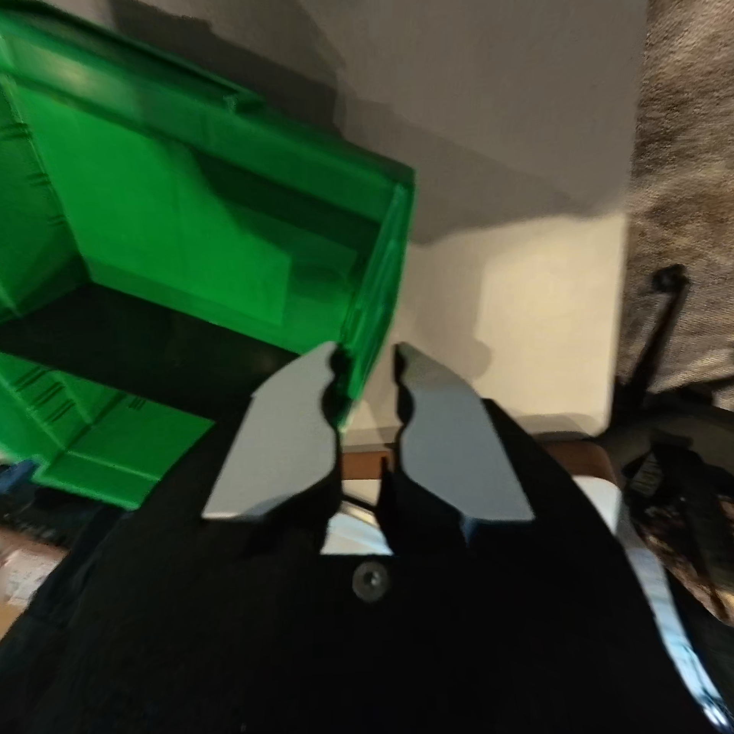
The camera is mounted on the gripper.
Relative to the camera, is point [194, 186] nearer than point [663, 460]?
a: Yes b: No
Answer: a
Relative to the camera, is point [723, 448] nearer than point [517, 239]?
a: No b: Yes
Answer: a
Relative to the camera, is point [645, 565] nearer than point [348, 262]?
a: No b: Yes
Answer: a
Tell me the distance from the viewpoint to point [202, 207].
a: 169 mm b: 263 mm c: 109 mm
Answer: a
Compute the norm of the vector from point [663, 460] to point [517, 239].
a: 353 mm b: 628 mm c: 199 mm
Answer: b
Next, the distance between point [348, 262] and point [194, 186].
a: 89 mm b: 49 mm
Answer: a
